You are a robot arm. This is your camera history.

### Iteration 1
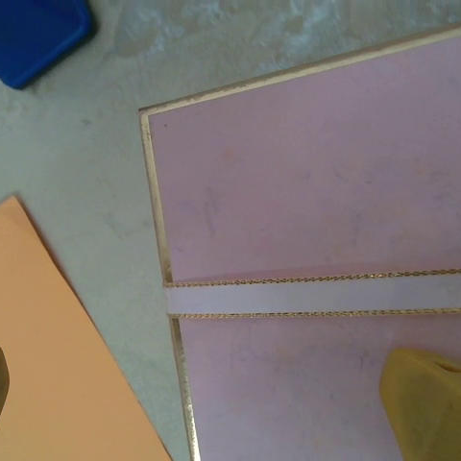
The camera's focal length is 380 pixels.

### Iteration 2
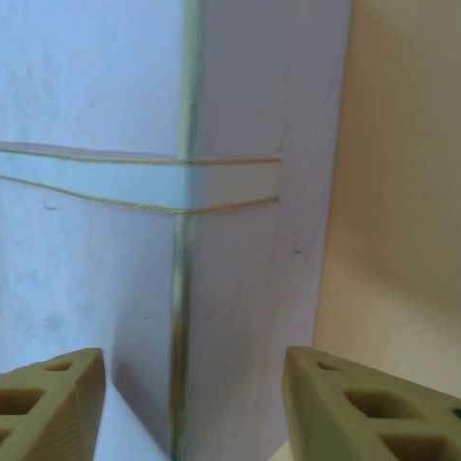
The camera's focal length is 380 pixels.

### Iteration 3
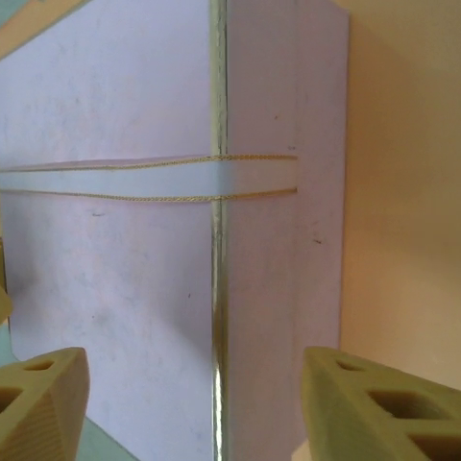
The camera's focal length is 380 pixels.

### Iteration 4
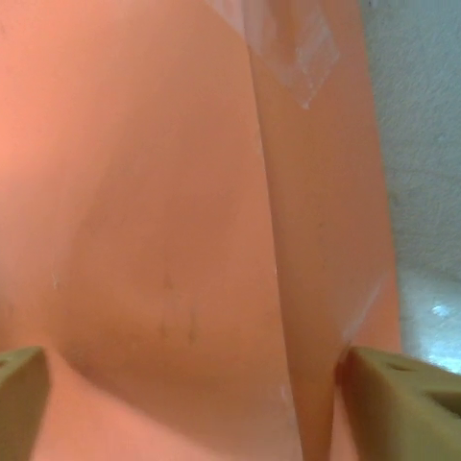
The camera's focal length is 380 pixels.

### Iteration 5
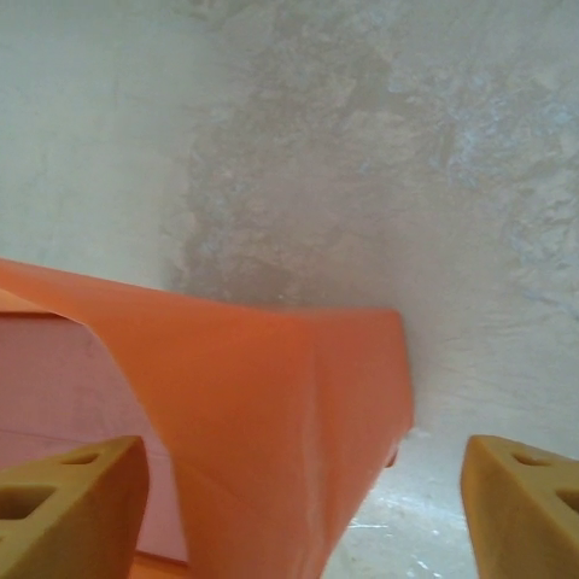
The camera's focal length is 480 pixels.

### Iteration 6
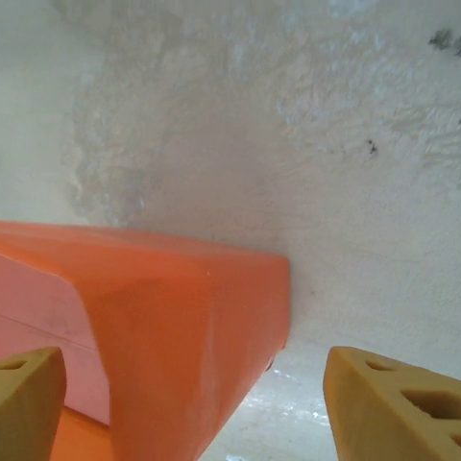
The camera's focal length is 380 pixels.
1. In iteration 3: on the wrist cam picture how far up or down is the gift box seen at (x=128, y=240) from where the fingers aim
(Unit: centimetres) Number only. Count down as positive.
-2.0
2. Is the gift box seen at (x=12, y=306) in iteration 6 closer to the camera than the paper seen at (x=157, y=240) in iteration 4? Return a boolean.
False
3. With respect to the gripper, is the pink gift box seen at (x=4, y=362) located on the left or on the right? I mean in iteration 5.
left
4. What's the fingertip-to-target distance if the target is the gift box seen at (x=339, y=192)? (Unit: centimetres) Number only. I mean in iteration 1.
5.7
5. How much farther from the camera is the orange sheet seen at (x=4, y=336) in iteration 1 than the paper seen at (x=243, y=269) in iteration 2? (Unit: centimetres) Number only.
15.1
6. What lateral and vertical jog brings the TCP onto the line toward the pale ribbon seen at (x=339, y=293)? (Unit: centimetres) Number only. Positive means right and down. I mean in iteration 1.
[3.8, -1.3]
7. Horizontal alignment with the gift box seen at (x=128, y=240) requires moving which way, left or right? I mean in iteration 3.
left
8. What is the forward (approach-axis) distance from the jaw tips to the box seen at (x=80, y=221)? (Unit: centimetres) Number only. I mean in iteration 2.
1.5
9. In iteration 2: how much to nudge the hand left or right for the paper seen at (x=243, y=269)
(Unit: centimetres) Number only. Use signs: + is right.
1.1
